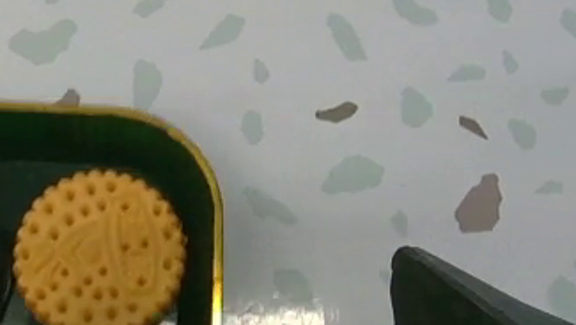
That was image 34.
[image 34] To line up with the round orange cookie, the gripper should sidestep left.
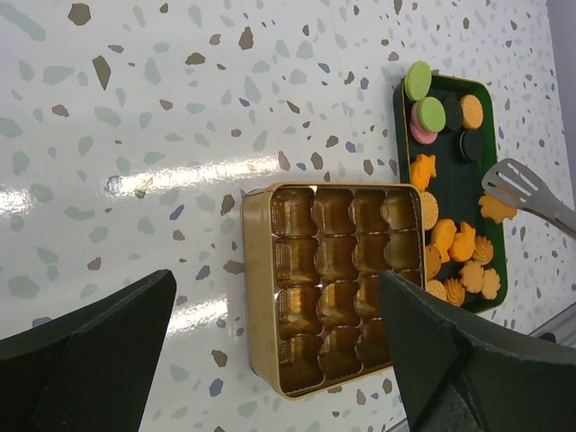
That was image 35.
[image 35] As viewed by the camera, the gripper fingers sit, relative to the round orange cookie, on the left.
